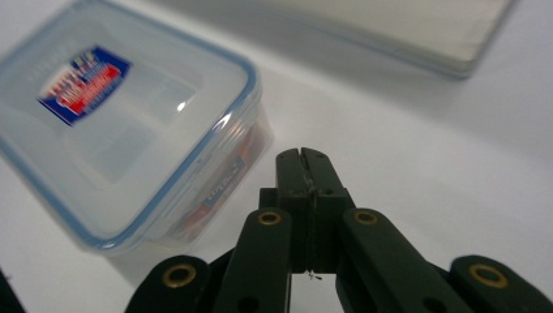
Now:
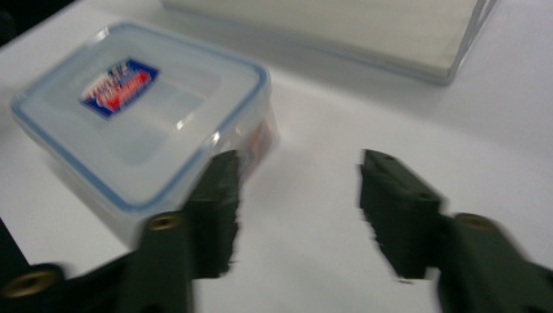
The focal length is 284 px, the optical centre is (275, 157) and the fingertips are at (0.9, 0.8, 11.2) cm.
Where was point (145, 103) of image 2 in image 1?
[115, 105]
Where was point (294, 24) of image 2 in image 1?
out of view
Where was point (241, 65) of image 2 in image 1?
[227, 61]
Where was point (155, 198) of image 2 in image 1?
[127, 229]
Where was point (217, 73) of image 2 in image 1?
[198, 70]
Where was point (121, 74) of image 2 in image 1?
[87, 67]
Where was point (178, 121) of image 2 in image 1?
[155, 128]
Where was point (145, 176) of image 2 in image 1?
[115, 200]
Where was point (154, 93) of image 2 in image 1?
[125, 92]
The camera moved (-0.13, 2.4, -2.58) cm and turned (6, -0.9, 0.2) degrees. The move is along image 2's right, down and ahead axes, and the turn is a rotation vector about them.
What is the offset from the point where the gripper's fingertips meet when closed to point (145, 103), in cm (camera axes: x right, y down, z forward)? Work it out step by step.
In image 1: (115, 105)
Lens distortion: small
Corrected for the turn = (115, 105) rotated by (-6, 0.9, -0.2) degrees = (123, 136)
Disparity in y = 136 - 103 = 33 px
Pixels from centre = 136 - 157 = -21 px
Depth = (focal length * move down - pixels from centre * move ahead) / disparity = (284 * 2.4 - (-21) * (-2.58)) / 33 = (681.6 - 54.18) / 33 = 627.42 / 33 = 19.0 cm
Right of the camera = (x - centre x) * depth / focal length = (145 - 275) * 19.0 / 284 = -8.7 cm
Down from the camera = (y - centre y) * depth / focal length = (103 - 157) * 19.0 / 284 = -3.6 cm
From the fingertips = (right, down, depth) - fingertips = (-8.7, -3.6, 19.0) - (0.9, 0.8, 11.2) = (-9.6, -4.4, 7.8) cm
If I closed now, would that point be between the fingertips? no
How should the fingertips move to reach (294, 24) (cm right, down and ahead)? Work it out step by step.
In image 1: out of view, so can't triangulate
Depth: about 31.3 cm
Right of the camera = (x - centre x) * depth / focal length = (294 - 275) * 31.3 / 284 = 2.1 cm
Down from the camera = (y - centre y) * depth / focal length = (24 - 157) * 31.3 / 284 = -14.7 cm
From the fingertips = (right, down, depth) - fingertips = (2.1, -14.7, 31.3) - (0.9, 0.8, 11.2) = (1.2, -15.5, 20.1) cm
If I closed now, would that point be between the fingertips? no
